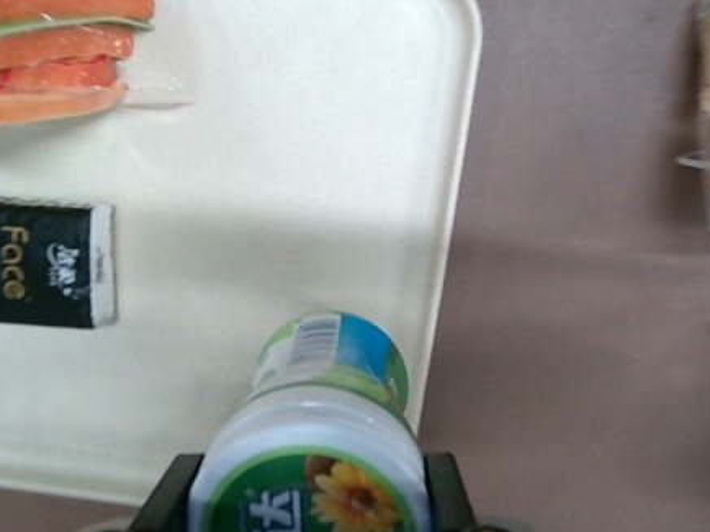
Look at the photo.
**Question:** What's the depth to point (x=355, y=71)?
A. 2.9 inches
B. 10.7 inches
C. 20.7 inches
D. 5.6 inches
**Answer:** B. 10.7 inches

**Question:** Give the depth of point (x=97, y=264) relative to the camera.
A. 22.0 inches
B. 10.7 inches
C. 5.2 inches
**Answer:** B. 10.7 inches

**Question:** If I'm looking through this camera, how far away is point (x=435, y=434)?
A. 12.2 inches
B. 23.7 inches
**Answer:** A. 12.2 inches

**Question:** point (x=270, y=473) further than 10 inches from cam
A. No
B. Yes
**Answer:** A. No

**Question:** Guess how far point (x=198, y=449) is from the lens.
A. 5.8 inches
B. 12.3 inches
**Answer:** B. 12.3 inches

